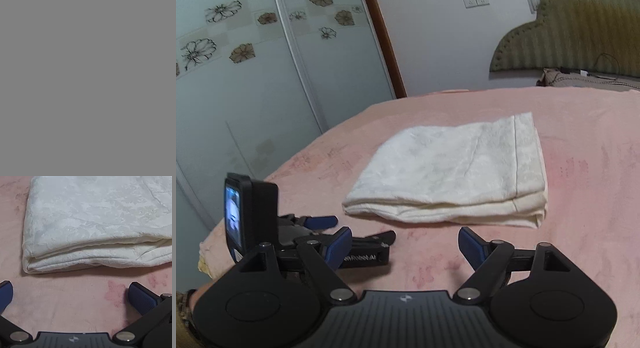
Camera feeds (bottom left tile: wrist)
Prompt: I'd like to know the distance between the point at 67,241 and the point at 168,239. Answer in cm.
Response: 10.0 cm

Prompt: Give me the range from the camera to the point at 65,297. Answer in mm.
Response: 146 mm

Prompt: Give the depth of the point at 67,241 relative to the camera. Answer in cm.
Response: 14.0 cm

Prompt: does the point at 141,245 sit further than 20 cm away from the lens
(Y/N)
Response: N

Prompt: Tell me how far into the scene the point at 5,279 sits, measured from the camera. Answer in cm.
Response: 15.3 cm

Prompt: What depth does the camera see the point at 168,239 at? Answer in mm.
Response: 165 mm

